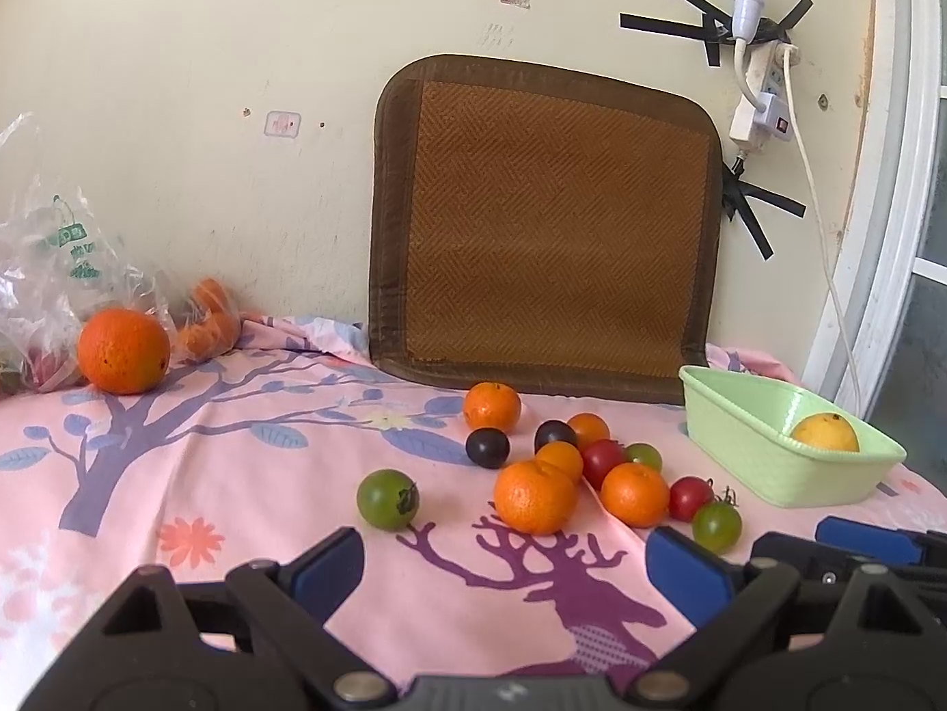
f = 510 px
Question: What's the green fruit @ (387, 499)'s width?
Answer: 0.028 m.

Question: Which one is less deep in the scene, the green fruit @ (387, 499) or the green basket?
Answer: The green fruit.

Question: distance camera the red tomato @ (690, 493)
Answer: 0.274 m.

